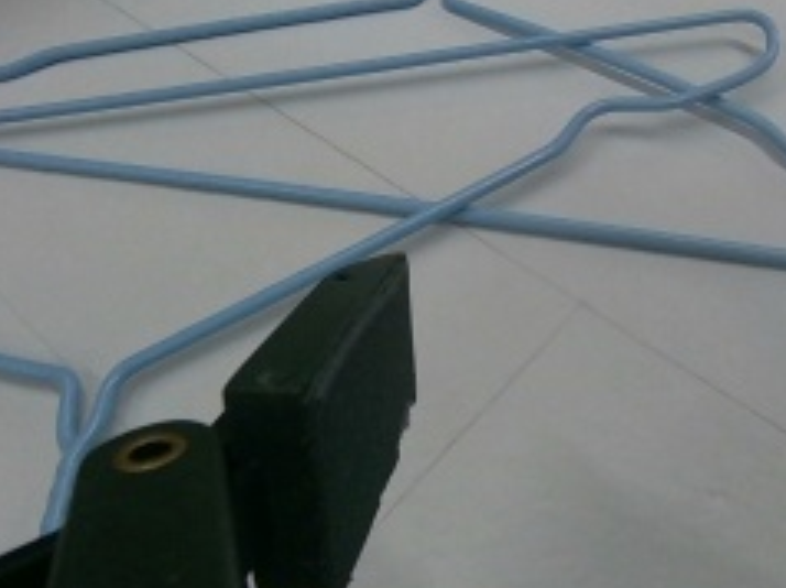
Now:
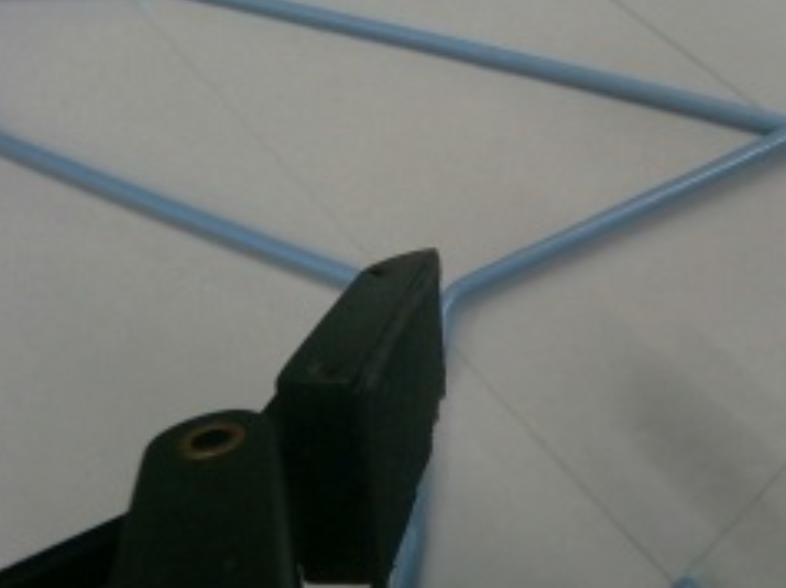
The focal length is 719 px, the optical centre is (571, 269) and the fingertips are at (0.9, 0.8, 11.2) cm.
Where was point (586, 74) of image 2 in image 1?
[272, 187]
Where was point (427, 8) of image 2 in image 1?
[145, 148]
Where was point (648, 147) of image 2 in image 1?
[314, 238]
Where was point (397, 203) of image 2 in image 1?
[90, 305]
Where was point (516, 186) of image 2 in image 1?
[197, 280]
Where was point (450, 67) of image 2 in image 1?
[157, 192]
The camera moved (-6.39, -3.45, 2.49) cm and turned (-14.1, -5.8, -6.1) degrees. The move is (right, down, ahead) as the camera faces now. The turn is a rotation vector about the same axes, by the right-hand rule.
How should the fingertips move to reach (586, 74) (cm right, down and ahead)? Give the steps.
Same point in image 1: (272, 187)
Lens distortion: small
With the camera's turn undone = (272, 187) rotated by (14.1, 5.8, 6.1) degrees = (358, -24)
Shift in x = 358 - 586 = -228 px
Pixels from centre = 358 - 571 = -213 px
Depth = (focal length * move right - pixels from centre * move ahead) / shift = (719 * (-6.39) - (-213) * 2.49) / (-228) = (-4594.41 - (-530.37)) / (-228) = -4064.04 / (-228) = 17.8 cm
Right of the camera = (x - centre x) * depth / focal length = (586 - 571) * 17.8 / 719 = 0.4 cm
Down from the camera = (y - centre y) * depth / focal length = (74 - 269) * 17.8 / 719 = -4.8 cm
From the fingertips = (right, down, depth) - fingertips = (0.4, -4.8, 17.8) - (0.9, 0.8, 11.2) = (-0.5, -5.6, 6.6) cm
Between the fingers? no
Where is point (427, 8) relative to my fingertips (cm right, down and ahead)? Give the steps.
Same point in image 1: (145, 148)
Lens distortion: small
With the camera's turn undone = (145, 148) rotated by (14.1, 5.8, 6.1) degrees = (233, -77)
Shift in x = 233 - 427 = -194 px
Pixels from centre = 233 - 571 = -338 px
Depth = (focal length * move right - pixels from centre * move ahead) / shift = (719 * (-6.39) - (-338) * 2.49) / (-194) = (-4594.41 - (-841.62)) / (-194) = -3752.79 / (-194) = 19.3 cm
Right of the camera = (x - centre x) * depth / focal length = (427 - 571) * 19.3 / 719 = -3.9 cm
Down from the camera = (y - centre y) * depth / focal length = (8 - 269) * 19.3 / 719 = -7.0 cm
From the fingertips = (right, down, depth) - fingertips = (-3.9, -7.0, 19.3) - (0.9, 0.8, 11.2) = (-4.8, -7.8, 8.1) cm
Between the fingers? no
